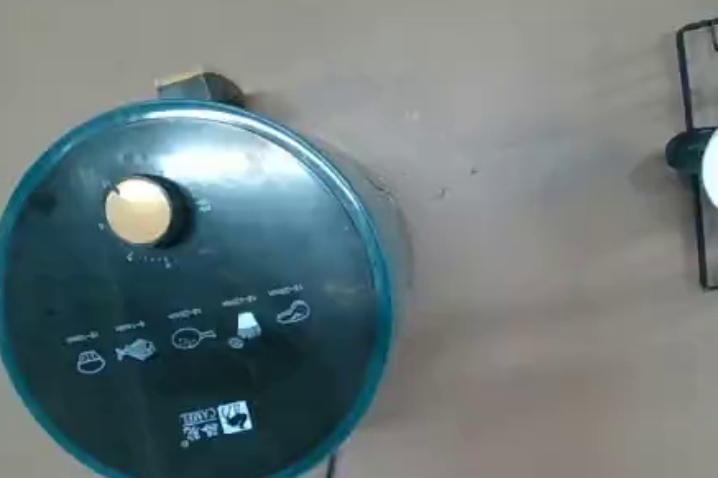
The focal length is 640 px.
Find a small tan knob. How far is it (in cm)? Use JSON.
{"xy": [142, 209], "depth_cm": 29.7}
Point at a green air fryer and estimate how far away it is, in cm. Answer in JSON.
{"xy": [204, 365], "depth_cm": 33.0}
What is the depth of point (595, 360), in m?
0.589
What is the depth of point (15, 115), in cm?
56.4
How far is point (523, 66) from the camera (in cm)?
54.6
